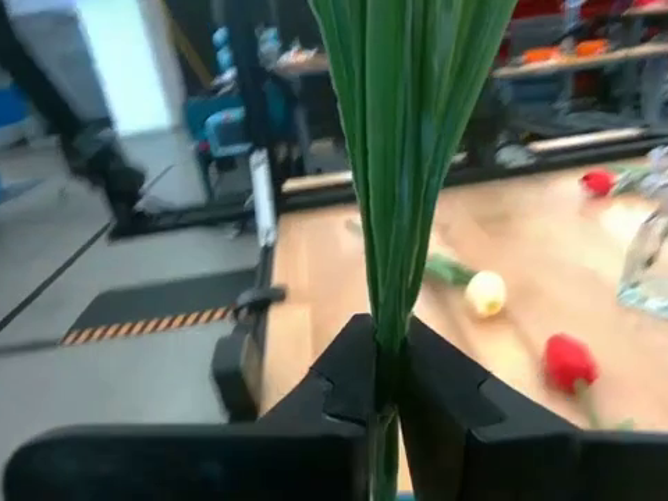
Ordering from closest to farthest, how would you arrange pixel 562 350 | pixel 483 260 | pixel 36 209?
pixel 562 350 → pixel 483 260 → pixel 36 209

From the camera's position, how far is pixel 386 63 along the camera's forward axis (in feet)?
0.243

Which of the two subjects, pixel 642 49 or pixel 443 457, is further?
pixel 642 49

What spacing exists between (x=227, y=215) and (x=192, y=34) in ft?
13.520

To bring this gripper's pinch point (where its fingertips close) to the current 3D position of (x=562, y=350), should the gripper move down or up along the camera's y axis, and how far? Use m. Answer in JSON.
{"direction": "down", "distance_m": 0.054}

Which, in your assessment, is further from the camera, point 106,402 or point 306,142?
point 306,142

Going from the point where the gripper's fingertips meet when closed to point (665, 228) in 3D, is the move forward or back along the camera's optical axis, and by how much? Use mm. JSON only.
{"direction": "forward", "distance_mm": 261}

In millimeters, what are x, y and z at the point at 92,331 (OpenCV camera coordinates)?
(-1185, 400, 2222)

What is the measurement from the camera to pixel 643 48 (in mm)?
2956

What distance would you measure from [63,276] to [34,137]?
2.682 metres

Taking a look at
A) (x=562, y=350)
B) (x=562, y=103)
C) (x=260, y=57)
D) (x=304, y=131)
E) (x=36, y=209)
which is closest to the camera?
(x=562, y=350)

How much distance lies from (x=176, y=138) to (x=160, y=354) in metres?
3.700

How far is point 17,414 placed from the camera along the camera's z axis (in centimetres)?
176.0

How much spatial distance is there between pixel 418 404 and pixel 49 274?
3441mm

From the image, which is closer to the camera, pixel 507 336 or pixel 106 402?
pixel 507 336

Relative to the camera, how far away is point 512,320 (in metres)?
0.410

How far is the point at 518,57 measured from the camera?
3.131 metres

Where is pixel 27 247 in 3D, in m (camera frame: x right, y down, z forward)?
(-2.354, -0.026, 3.481)

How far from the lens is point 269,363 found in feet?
1.339

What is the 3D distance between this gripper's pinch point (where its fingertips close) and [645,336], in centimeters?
35.8

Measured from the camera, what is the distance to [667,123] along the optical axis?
11.755 ft

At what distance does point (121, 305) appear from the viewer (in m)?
2.428

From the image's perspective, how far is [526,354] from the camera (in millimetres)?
367

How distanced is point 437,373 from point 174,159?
193.08 inches

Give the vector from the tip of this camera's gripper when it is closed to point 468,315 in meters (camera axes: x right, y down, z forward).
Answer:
(0.116, 0.043, 0.320)

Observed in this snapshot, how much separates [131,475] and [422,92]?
0.222 ft

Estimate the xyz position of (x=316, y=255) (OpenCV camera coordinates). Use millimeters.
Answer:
(-23, 7, 598)
